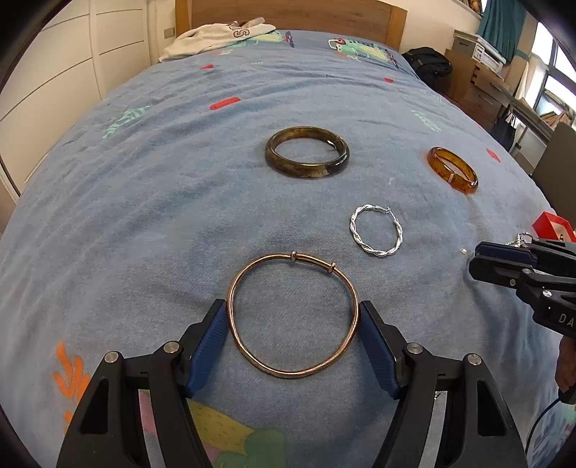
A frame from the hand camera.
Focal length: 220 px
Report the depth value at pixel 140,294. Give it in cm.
The range from the camera to pixel 140,294 is 10.7cm.

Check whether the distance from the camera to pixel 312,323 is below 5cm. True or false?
false

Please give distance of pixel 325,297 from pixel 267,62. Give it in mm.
Taking depth into account, pixel 325,297 and pixel 267,62 are 642mm apart.

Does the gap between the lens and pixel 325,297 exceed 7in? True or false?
false

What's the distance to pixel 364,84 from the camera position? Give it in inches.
Pixel 364,84 lies at roughly 15.1in from the camera.

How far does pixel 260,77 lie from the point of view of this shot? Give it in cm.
The camera sees pixel 260,77 at a depth of 33.6cm.

